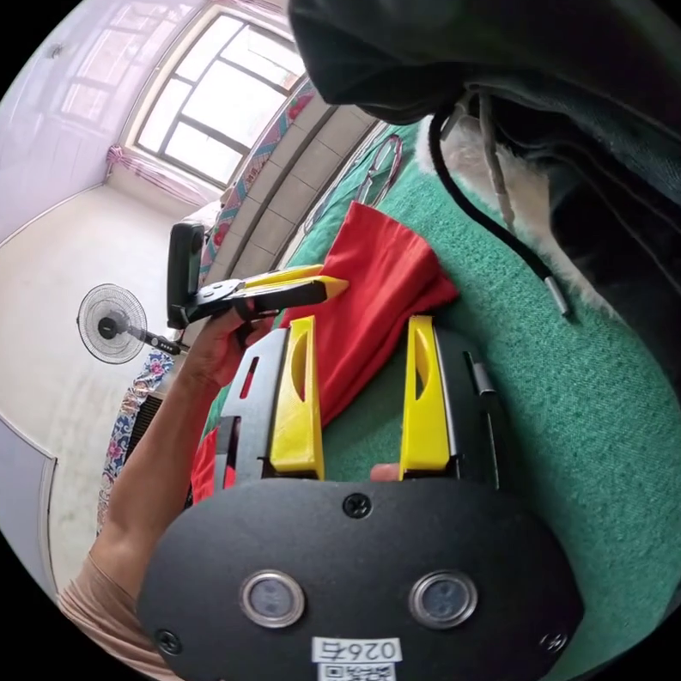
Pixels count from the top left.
Give the range difference of the surface at <276, 243> relative to the surface at <488, 226>.
118.3 cm more distance.

what depth is the surface at <389, 353> at
Roughly 17.3 cm from the viewpoint.

which one closer to camera, the surface at <451, 271> or the surface at <483, 279>?
The surface at <483, 279> is closest.

Checking: how far is the surface at <452, 435> from my camera right now?
I'd say 6.5 cm.

distance the surface at <488, 226> and the surface at <276, 243>
I get 135.6 cm.

Could you estimate how far the surface at <242, 124> is from the camera?
Roughly 225.5 cm from the viewpoint.

